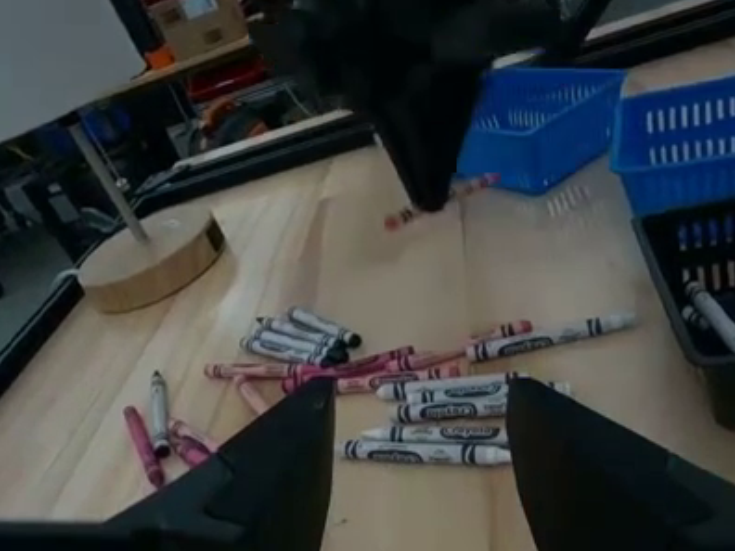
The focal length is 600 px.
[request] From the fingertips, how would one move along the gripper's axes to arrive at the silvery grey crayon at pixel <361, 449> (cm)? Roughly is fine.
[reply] left by 2, then down by 12, then forward by 16
